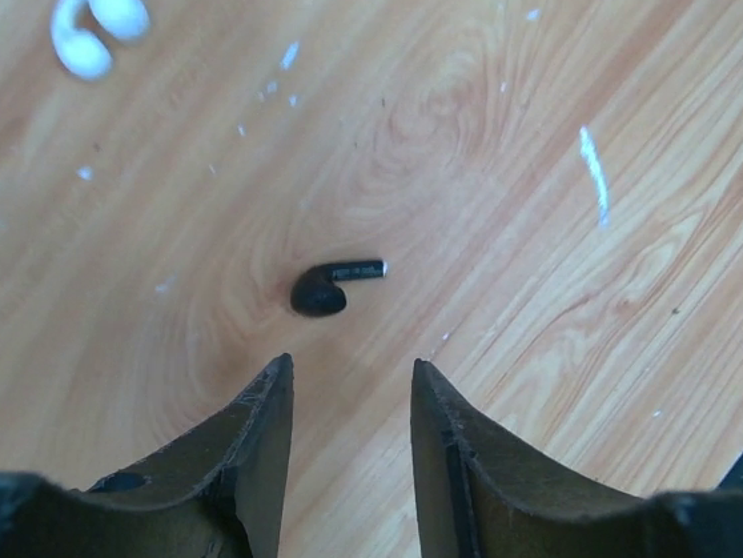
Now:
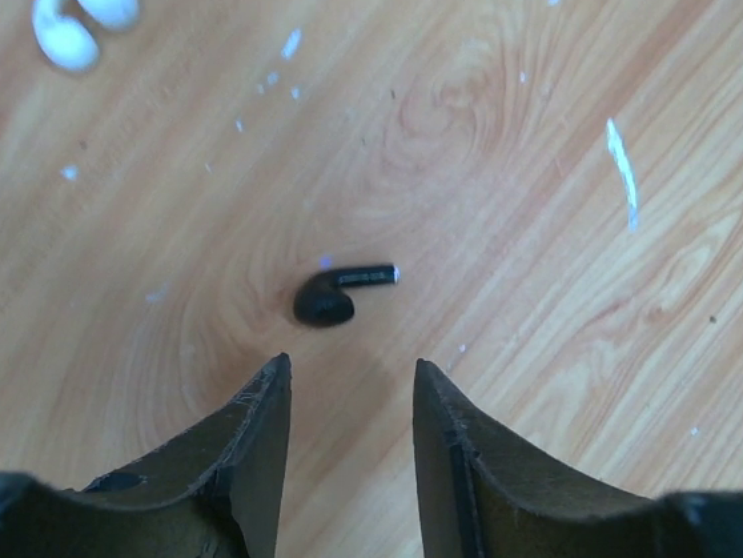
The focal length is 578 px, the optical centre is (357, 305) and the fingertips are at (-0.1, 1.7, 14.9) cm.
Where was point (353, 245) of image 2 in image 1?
[345, 242]
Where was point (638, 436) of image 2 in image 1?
[605, 418]
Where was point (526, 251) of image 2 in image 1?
[505, 247]
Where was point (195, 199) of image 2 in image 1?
[200, 197]
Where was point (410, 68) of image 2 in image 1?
[399, 78]
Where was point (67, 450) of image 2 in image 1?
[82, 429]
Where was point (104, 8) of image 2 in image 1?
[117, 22]
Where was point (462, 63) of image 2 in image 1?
[448, 73]
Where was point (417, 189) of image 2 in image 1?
[405, 190]
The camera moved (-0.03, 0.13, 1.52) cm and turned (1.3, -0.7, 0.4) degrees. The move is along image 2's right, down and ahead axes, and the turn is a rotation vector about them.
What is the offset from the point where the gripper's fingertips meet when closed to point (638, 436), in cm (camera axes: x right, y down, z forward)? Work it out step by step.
In image 1: (605, 418)
Lens distortion: small
Without the rotation = (605, 418) rotated by (-1.3, 0.7, -0.4) degrees = (615, 431)
Shift in x = 615 - 638 = -23 px
Pixels from centre = 615 - 357 = 258 px
Depth = (focal length * move right - pixels from centre * move ahead) / shift = (578 * (-0.03) - 258 * 1.52) / (-23) = (-17.34 - 392.16) / (-23) = -409.5 / (-23) = 17.8 cm
Right of the camera = (x - centre x) * depth / focal length = (638 - 357) * 17.8 / 578 = 8.7 cm
Down from the camera = (y - centre y) * depth / focal length = (436 - 305) * 17.8 / 578 = 4.0 cm
Offset = (right, down, depth) - fingertips = (8.7, 4.0, 17.8) - (-0.1, 1.7, 14.9) = (8.8, 2.3, 2.9) cm
Would closing now pinch that exact spot? no
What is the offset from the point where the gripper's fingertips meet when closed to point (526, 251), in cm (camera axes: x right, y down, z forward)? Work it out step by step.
In image 1: (505, 247)
Lens distortion: small
Without the rotation = (505, 247) rotated by (-1.3, 0.7, -0.4) degrees = (512, 259)
Shift in x = 512 - 526 = -14 px
Pixels from centre = 512 - 357 = 155 px
Depth = (focal length * move right - pixels from centre * move ahead) / shift = (578 * (-0.03) - 155 * 1.52) / (-14) = (-17.34 - 235.6) / (-14) = -252.94 / (-14) = 18.1 cm
Right of the camera = (x - centre x) * depth / focal length = (526 - 357) * 18.1 / 578 = 5.3 cm
Down from the camera = (y - centre y) * depth / focal length = (251 - 305) * 18.1 / 578 = -1.7 cm
Offset = (right, down, depth) - fingertips = (5.3, -1.7, 18.1) - (-0.1, 1.7, 14.9) = (5.4, -3.4, 3.2) cm
Would closing now pinch that exact spot? no
